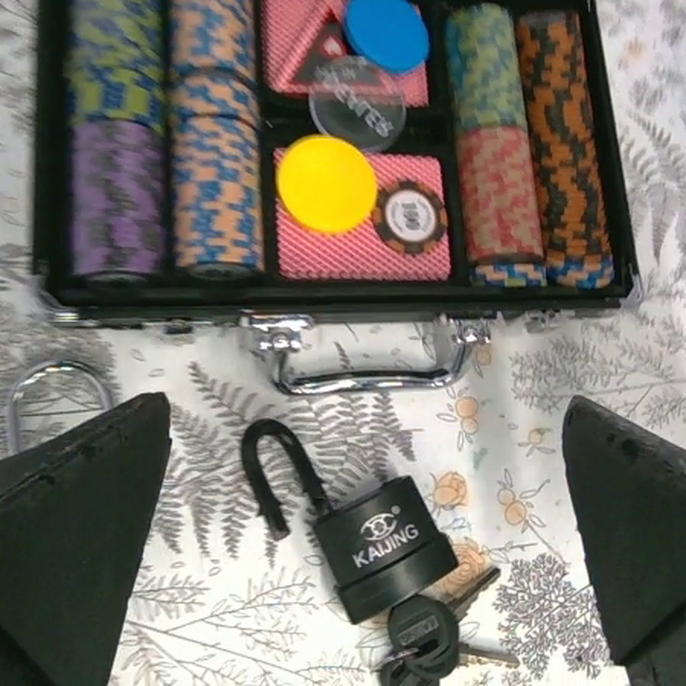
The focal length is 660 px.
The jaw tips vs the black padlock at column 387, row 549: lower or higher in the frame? higher
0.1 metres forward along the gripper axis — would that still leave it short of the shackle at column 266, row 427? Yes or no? no
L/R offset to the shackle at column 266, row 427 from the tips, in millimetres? 46 millimetres to the left
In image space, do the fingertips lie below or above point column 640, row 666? above
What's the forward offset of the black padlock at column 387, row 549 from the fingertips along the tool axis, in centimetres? around 3 centimetres
